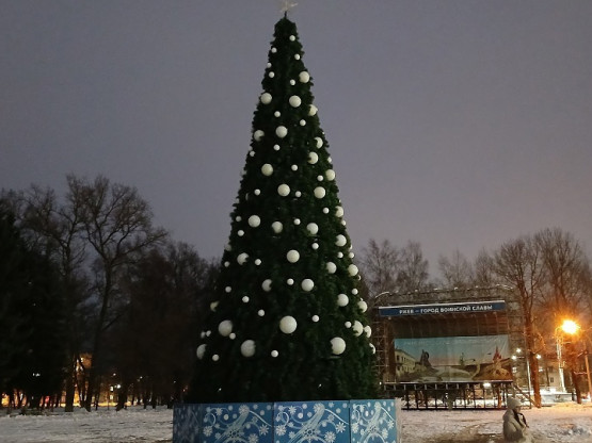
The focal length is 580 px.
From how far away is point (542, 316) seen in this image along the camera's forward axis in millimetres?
39700

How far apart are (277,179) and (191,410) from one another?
3.16 m

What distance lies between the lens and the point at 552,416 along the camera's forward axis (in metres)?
24.5

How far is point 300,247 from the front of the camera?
24.8 feet

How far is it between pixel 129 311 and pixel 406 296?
18461 mm

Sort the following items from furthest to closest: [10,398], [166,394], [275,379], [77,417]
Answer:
[166,394] → [10,398] → [77,417] → [275,379]

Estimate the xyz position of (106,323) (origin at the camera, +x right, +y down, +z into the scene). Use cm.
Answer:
(-1408, 756, 4391)

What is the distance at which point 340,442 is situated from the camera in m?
6.62

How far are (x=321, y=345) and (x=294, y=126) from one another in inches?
121

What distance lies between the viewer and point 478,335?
35849mm

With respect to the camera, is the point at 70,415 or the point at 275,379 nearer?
the point at 275,379

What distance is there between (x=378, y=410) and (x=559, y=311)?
35.6 meters

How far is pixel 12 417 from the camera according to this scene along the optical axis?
28.5 meters

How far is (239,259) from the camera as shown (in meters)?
7.66

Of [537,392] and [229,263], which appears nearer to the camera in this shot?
[229,263]

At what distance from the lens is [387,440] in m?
7.13

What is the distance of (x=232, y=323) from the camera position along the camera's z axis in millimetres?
7407

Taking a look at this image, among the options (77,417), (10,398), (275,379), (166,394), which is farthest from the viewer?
(166,394)

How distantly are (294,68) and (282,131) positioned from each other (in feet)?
3.74

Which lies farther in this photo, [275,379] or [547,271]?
[547,271]

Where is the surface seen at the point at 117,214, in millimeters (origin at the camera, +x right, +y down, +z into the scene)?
(-10868, -425, 36091)

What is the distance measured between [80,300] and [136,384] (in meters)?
18.7

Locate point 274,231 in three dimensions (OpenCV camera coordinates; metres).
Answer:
(-0.28, 0.13, 7.64)
